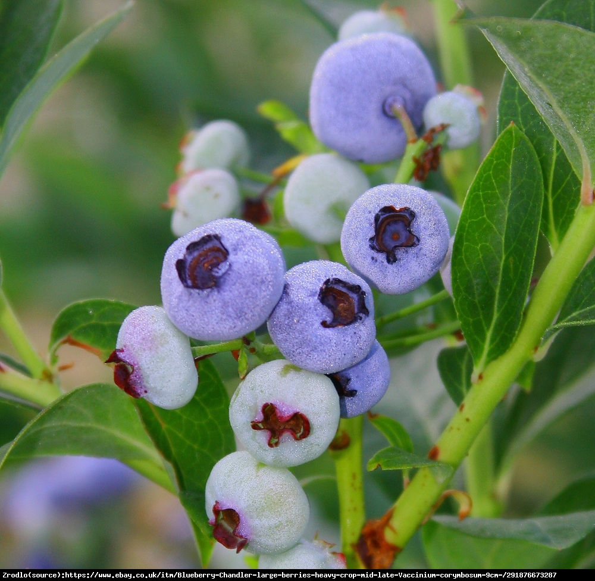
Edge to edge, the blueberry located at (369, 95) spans 1.9 cm.
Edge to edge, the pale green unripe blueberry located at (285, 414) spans 1.4 cm.
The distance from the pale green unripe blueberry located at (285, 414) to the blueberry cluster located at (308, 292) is 1.6 cm.
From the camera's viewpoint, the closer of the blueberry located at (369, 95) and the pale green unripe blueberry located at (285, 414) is the pale green unripe blueberry.
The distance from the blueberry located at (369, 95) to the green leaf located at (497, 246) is 3.3 cm.
